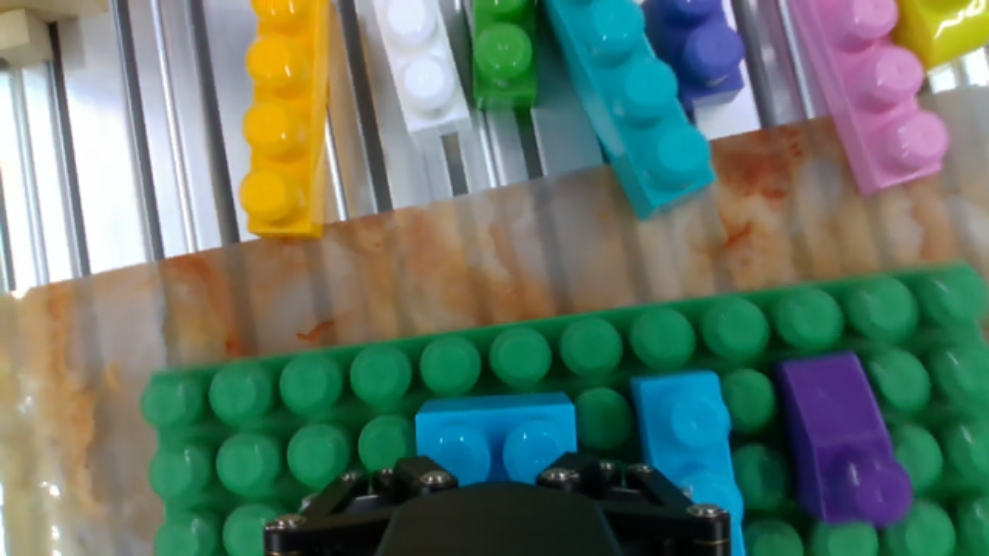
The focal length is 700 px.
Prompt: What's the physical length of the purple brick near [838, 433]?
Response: around 62mm

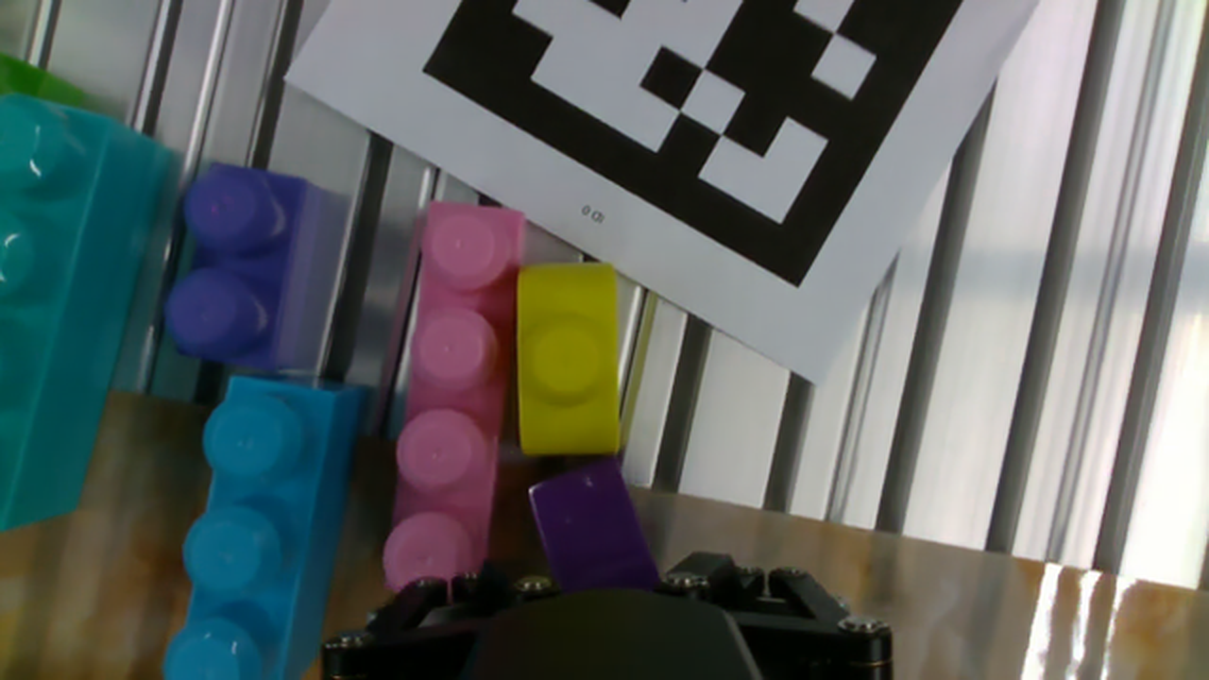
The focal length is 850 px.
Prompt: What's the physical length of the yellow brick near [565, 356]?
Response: around 60mm

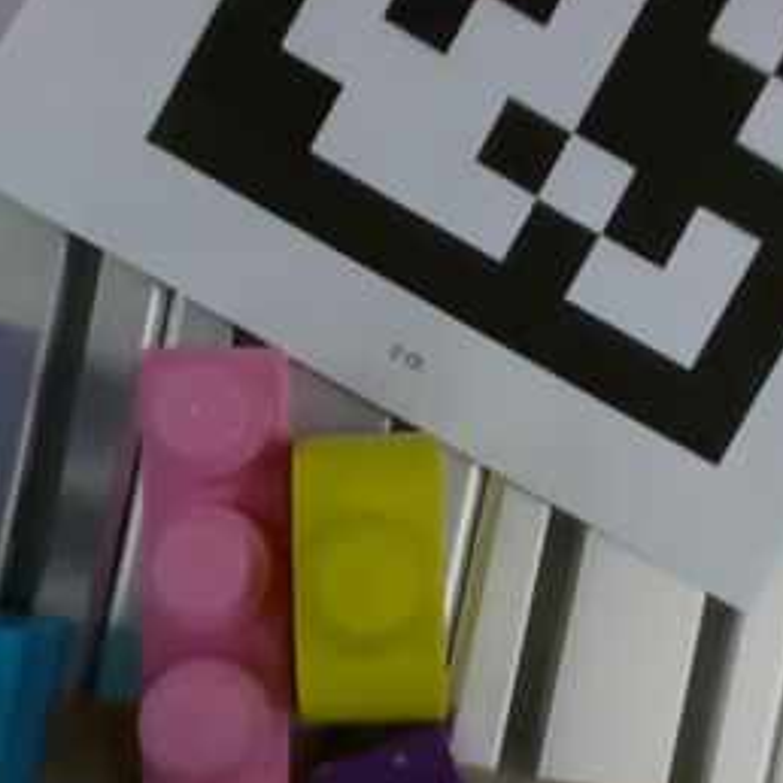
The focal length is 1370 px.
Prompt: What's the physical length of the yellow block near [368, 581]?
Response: around 59mm

